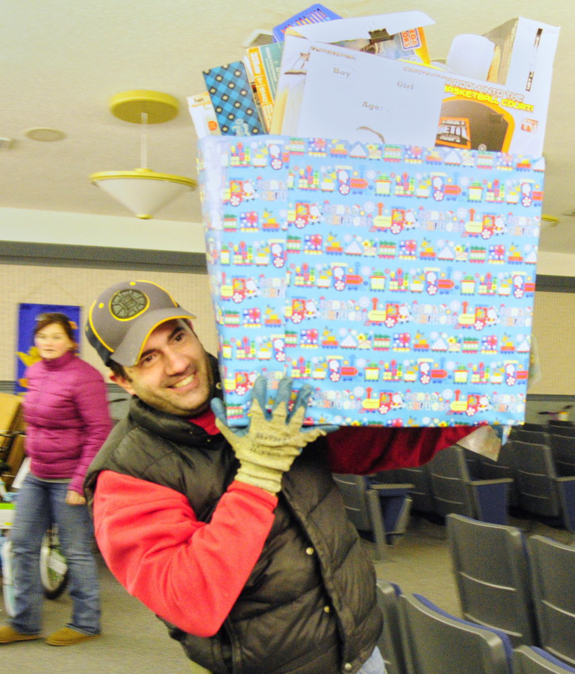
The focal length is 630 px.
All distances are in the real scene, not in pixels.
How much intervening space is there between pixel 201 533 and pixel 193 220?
706 centimetres

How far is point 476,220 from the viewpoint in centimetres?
105

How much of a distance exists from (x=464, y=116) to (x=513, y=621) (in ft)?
7.36

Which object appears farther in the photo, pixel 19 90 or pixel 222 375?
pixel 19 90

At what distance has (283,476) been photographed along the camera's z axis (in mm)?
1217

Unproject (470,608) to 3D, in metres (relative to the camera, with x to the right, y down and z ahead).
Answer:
(0.82, 1.21, 2.82)

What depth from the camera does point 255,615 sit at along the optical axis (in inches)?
45.9

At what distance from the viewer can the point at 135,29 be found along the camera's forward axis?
309cm

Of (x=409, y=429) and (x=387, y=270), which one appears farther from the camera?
(x=409, y=429)

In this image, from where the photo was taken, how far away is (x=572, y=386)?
380 inches

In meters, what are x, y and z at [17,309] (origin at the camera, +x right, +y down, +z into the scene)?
(-3.11, -0.31, 7.29)

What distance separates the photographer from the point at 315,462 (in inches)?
51.1

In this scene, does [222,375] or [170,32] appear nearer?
[222,375]

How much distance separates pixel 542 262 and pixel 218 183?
958cm

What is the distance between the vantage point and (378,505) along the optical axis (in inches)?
177

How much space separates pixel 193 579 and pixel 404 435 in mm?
535

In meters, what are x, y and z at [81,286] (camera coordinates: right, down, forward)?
(-2.45, -0.60, 7.55)

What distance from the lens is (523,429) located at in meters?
6.73

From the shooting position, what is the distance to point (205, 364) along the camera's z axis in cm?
123

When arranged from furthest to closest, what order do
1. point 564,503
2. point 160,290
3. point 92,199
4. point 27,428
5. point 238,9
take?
point 92,199 > point 564,503 > point 27,428 > point 238,9 > point 160,290

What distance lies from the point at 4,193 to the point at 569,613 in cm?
631

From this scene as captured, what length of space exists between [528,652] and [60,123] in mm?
4286

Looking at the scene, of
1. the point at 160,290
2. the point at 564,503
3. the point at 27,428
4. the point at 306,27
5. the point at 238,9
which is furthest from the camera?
the point at 564,503
